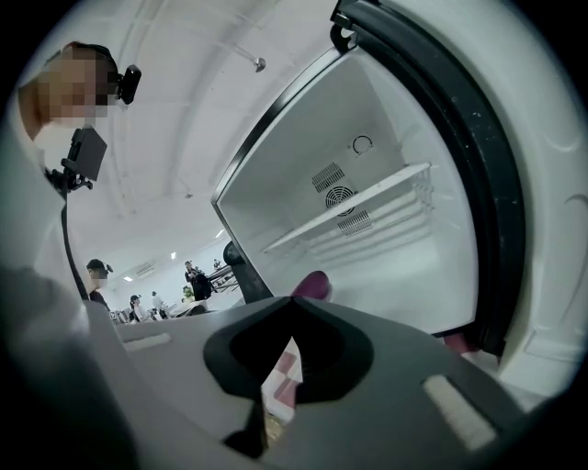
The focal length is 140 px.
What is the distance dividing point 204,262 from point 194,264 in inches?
14.99

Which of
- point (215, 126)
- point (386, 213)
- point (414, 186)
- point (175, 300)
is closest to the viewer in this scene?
point (414, 186)

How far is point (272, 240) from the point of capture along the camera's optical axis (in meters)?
0.378

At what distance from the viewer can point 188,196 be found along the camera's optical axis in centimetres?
347.8

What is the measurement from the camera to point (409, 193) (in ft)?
0.880

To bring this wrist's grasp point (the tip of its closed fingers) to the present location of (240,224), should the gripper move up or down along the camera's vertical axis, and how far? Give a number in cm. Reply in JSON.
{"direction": "up", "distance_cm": 7.2}

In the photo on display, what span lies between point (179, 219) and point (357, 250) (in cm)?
500.6

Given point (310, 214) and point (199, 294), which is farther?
point (199, 294)

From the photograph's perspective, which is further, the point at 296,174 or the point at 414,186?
the point at 296,174

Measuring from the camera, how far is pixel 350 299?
14.31 inches

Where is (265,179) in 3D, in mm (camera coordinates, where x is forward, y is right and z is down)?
(315, -71, -125)

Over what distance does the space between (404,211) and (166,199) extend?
4728 millimetres

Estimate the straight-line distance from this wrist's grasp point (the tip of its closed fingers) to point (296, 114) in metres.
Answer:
0.227

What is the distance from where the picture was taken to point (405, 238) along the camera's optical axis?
0.307 m

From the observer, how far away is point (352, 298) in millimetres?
361

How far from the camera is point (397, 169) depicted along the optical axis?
261mm

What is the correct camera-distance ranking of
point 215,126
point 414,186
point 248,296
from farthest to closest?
1. point 215,126
2. point 248,296
3. point 414,186

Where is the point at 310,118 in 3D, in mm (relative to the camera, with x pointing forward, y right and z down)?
(182, 24, -178)

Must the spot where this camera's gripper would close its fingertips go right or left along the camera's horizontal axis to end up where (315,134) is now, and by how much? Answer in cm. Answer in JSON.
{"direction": "right", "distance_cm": 4.6}

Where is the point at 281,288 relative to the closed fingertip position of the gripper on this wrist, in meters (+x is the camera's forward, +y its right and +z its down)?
(0.234, -0.027, 0.092)

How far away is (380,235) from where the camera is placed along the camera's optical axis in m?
0.343

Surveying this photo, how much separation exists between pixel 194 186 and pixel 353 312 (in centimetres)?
468.9

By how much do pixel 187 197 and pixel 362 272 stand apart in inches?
183.65

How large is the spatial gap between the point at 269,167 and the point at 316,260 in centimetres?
33.7

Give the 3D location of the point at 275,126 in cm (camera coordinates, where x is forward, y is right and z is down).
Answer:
(16.9, -2.8, -15.1)

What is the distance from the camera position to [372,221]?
0.342 metres

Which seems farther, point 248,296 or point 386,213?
point 248,296
